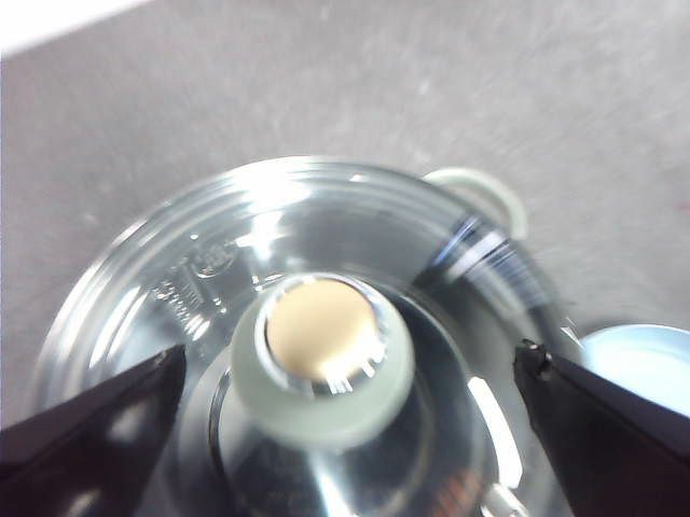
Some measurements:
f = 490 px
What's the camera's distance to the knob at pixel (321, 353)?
Approximately 169 millimetres.
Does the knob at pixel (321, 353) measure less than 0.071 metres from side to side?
yep
